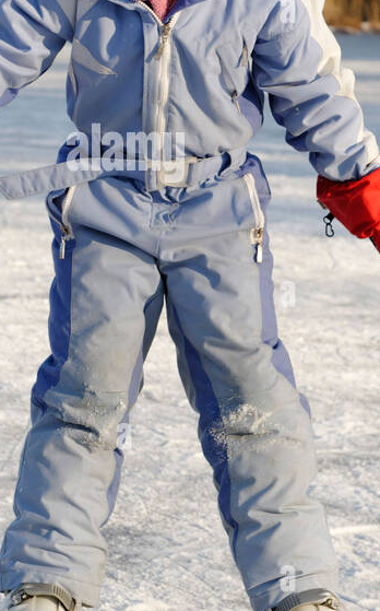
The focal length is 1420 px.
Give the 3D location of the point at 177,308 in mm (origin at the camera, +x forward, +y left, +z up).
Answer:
(2214, 20, -5)

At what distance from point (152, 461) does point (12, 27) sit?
1.23m

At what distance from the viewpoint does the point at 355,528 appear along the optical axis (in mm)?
2807

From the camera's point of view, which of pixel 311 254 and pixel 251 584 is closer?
pixel 251 584

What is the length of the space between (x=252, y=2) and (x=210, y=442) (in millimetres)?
692

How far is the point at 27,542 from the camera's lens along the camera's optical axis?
7.26 ft

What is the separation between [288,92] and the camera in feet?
7.26

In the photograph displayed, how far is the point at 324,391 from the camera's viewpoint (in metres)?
3.67

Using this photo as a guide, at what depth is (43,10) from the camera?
2182mm

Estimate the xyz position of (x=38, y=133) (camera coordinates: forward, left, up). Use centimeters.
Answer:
(843, 91, 103)

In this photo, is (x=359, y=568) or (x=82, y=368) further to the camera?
(x=359, y=568)

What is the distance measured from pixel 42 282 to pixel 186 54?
9.11 feet

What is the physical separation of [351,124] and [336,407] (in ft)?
4.67

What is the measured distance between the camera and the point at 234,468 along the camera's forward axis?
88.3 inches

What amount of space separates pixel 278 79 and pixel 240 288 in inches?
12.9

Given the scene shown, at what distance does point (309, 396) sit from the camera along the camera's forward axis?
12.0 feet

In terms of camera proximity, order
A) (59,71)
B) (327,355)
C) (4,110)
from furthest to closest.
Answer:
(59,71)
(4,110)
(327,355)

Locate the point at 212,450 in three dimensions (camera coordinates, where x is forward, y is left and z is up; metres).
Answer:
(2.28, -0.03, -0.23)

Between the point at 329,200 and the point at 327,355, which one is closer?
the point at 329,200

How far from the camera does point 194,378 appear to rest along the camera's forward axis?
89.6 inches

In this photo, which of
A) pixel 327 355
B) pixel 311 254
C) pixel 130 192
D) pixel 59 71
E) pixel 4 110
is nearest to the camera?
pixel 130 192

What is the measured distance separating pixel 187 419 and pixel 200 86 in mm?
1426

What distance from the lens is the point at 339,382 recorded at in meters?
3.76
